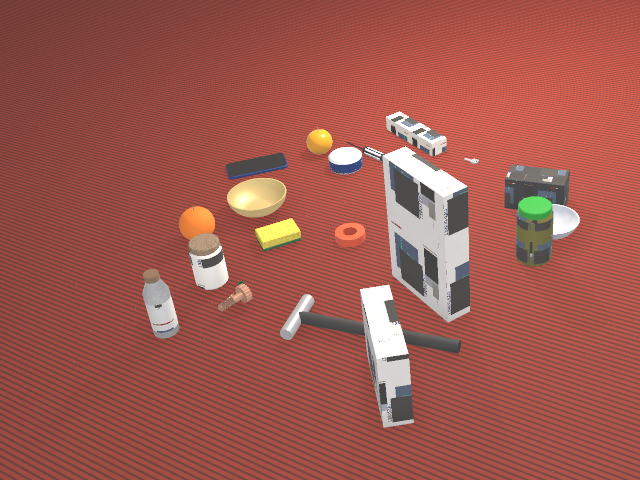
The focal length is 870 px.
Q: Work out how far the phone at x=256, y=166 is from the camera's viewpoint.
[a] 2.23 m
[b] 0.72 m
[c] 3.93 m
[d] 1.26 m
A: [a] 2.23 m
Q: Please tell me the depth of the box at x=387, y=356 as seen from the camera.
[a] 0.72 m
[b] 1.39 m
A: [b] 1.39 m
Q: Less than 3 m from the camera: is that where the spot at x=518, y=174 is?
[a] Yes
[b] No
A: [a] Yes
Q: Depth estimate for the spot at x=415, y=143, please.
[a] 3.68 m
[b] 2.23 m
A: [b] 2.23 m
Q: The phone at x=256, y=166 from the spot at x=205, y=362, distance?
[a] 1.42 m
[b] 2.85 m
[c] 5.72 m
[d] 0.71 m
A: [d] 0.71 m
